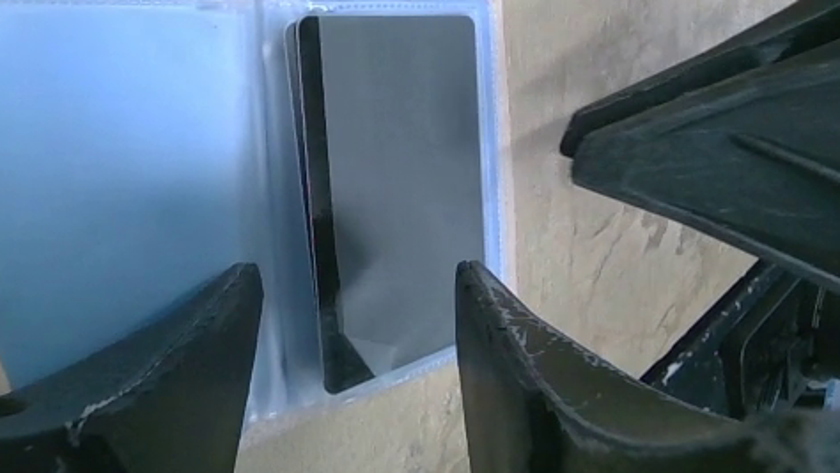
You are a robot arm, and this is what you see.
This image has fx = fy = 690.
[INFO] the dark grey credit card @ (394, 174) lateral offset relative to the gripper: right: 0.3 in
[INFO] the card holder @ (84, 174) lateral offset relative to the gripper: left: 1.9 in
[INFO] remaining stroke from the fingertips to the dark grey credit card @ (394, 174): 1.2 in
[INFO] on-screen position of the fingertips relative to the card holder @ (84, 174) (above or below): below
